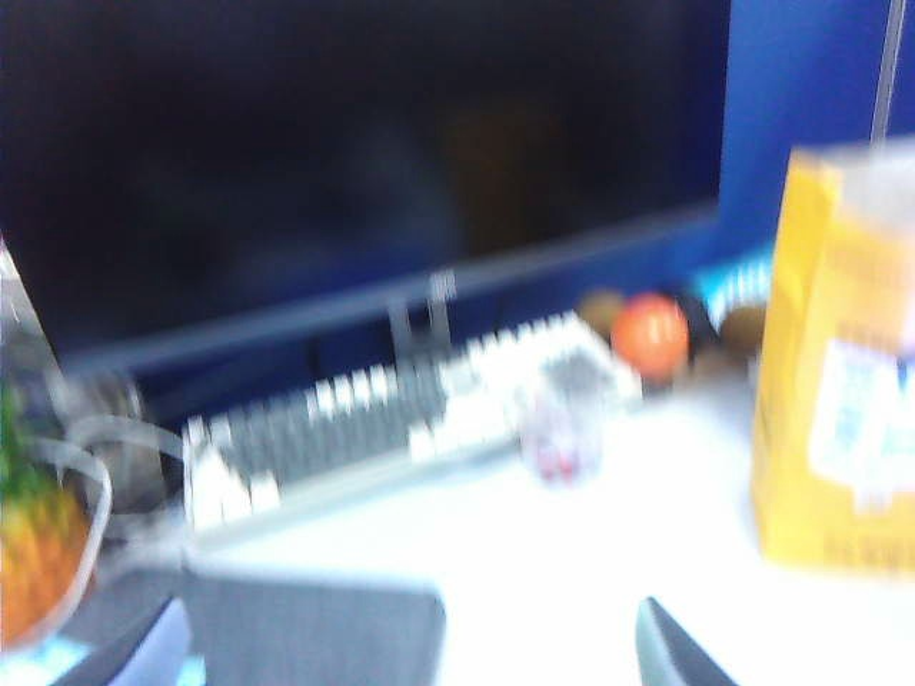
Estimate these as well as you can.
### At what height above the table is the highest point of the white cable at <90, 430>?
11.7 centimetres

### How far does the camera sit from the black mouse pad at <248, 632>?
43.8 centimetres

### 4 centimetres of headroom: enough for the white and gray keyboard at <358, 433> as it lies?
no

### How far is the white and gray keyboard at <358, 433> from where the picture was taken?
61.4 centimetres

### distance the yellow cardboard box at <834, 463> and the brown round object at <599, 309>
36.5 centimetres

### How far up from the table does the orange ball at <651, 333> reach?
9.4 centimetres

